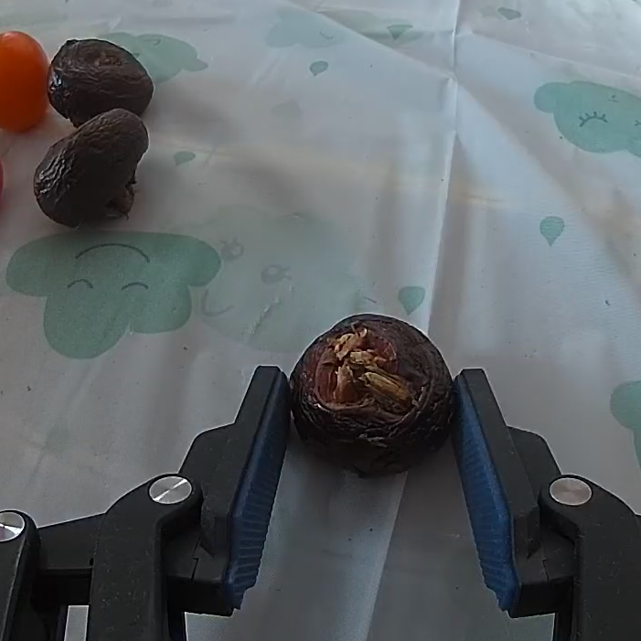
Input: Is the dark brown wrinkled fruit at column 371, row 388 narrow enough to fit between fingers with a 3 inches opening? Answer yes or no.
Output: Yes.
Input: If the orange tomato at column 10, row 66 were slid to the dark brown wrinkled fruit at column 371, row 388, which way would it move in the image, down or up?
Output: Down.
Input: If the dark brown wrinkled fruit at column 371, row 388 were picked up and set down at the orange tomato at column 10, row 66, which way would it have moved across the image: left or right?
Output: Left.
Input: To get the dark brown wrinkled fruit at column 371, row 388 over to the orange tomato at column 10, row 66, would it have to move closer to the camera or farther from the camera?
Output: Farther.
